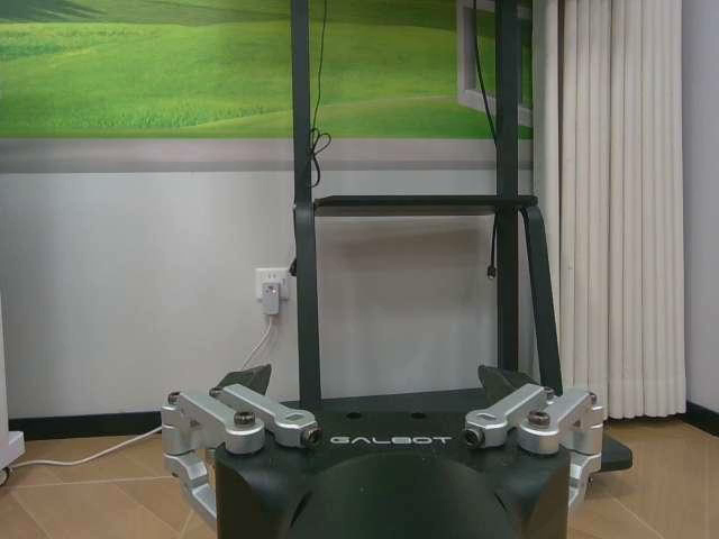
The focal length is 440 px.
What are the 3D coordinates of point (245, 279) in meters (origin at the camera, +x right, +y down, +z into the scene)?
(-0.285, 0.017, 1.158)

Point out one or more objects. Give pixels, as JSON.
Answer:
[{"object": "TV stand", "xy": [416, 215]}]

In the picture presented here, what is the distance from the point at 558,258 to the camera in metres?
1.102

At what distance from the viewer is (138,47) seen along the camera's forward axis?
109.3 centimetres

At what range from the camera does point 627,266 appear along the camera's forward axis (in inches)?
43.63

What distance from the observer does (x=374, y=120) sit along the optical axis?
116.5cm

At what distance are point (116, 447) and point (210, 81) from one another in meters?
0.946

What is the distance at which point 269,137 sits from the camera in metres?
1.141

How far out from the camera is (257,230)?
1154 mm

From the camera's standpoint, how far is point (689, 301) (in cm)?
113.8

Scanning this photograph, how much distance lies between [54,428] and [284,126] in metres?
0.982

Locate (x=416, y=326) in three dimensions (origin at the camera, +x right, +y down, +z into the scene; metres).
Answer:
(0.173, 0.148, 1.215)

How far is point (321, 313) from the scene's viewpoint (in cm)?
118.4

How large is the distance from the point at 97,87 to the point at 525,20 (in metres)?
1.130

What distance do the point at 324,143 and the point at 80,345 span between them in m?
0.823
